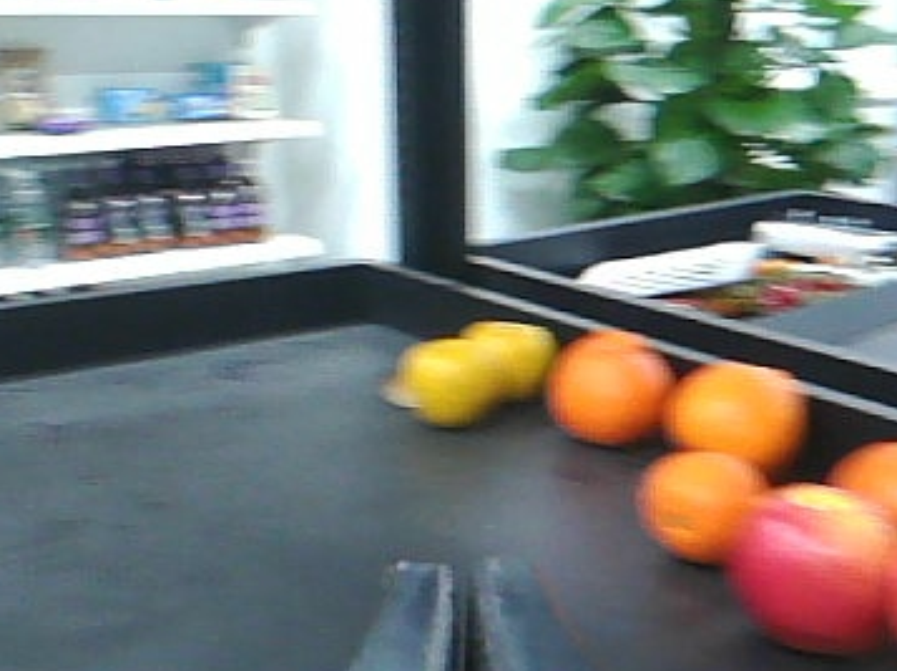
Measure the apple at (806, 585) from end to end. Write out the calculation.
Real span ~ 9.4 cm
Edge pixels: (798, 647), (820, 485)
Span in the image = sqrt((820 - 798)**2 + (647 - 485)**2) = 163 px
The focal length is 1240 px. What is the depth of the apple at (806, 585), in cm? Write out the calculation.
Distance from the camera = focal length * real span / span in the image = 1240 * 9.4 / 163 = 71.5 cm
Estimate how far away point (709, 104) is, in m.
2.611
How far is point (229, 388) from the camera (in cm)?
118.0
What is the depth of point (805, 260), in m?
1.682
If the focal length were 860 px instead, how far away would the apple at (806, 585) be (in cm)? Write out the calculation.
Distance from the camera = focal length * real span / span in the image = 860 * 9.4 / 163 = 49.6 cm
